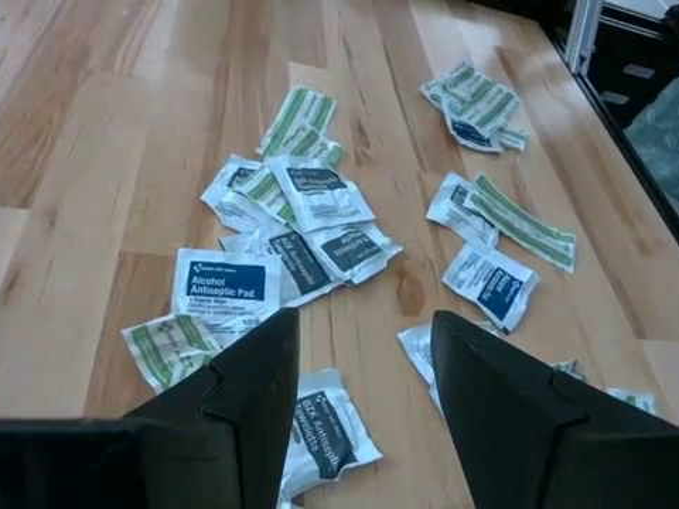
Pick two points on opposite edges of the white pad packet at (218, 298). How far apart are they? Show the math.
True size ≈ 5.0 cm
Opposite edges: (173, 295), (279, 303)
Size in pixels = √((279 - 173)² + (303 - 295)²) = 106 px
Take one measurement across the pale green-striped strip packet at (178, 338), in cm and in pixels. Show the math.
True size ≈ 3.1 cm
Opposite edges: (137, 364), (201, 324)
Size in pixels = √((201 - 137)² + (364 - 324)²) = 75 px
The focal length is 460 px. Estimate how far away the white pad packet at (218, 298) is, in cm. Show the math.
Depth = focal length × true size / size in pixels = 460 × 5.0 / 106 = 21.7 cm
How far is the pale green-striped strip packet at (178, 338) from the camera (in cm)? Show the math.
Depth = focal length × true size / size in pixels = 460 × 3.1 / 75 = 19.0 cm
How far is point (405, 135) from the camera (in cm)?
34.3
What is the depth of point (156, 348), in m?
0.19
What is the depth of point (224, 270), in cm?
23.0
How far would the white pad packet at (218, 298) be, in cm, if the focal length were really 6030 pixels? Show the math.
Depth = focal length × true size / size in pixels = 6030 × 5.0 / 106 = 284.4 cm
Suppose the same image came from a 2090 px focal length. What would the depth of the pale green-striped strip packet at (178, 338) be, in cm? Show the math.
Depth = focal length × true size / size in pixels = 2090 × 3.1 / 75 = 86.4 cm
